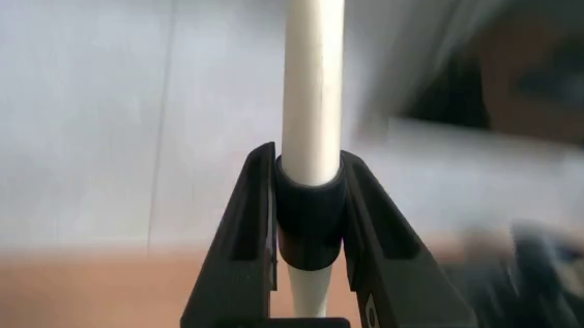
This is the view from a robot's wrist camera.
Q1. Do you think the spot at pixel (129,11) or the spot at pixel (554,173) is closer to the camera?
A1. The spot at pixel (129,11), it seems.

Q2. What's the depth of the spot at pixel (62,310) in this frame? In centimetres, please.
A2. 54.7 cm or so.

Q3. Please compute the straight-line distance between the spot at pixel (554,173) and the spot at pixel (574,210). In centimetres, please.
A3. Just about 31.5 cm.

Q4. Calculate the distance from the spot at pixel (62,310) to the spot at pixel (126,37). In centimetres, please.
A4. 47.6 cm or so.

Q5. Need depth of the spot at pixel (75,319) from the camera. In centimetres, please.
A5. Roughly 54.2 cm from the viewpoint.

